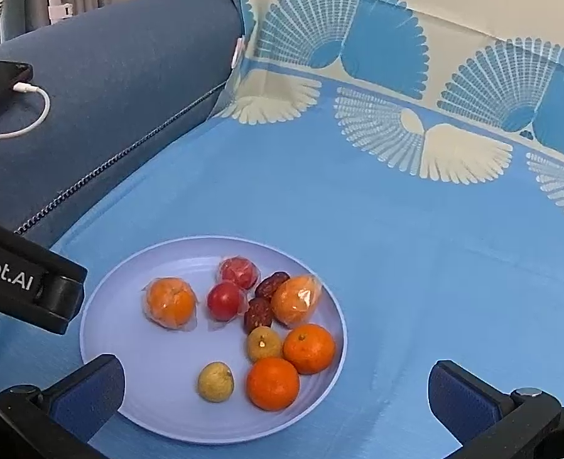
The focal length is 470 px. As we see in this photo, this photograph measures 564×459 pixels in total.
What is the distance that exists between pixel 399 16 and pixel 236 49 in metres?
0.245

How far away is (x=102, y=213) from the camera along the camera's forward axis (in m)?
0.429

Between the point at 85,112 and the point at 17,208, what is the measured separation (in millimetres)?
116

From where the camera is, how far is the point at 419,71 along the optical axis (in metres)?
0.633

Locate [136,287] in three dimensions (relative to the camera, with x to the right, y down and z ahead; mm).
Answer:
(-119, 46, 370)

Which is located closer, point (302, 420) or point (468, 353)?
point (302, 420)

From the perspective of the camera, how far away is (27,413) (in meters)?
0.075

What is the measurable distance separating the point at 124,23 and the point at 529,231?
53.8 cm

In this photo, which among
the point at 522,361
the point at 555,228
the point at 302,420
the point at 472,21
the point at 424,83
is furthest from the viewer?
the point at 424,83

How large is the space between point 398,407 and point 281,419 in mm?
87

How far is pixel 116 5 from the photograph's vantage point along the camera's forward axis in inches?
22.03

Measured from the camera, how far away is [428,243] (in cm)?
46.5

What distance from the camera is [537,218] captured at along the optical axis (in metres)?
0.512

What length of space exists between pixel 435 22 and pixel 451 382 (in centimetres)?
61.0

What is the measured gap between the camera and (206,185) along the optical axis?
0.512m

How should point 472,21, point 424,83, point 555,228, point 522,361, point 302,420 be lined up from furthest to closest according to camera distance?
point 424,83, point 472,21, point 555,228, point 522,361, point 302,420

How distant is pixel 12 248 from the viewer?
3.69 inches

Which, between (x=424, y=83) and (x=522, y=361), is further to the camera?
(x=424, y=83)

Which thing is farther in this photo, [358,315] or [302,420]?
[358,315]

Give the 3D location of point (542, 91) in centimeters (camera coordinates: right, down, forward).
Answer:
(37.2, -20.1, 58.0)

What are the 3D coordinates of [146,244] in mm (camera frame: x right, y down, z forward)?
(-125, 14, 424)

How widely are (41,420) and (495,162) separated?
63.7 centimetres

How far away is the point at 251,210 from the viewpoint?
48.5 centimetres
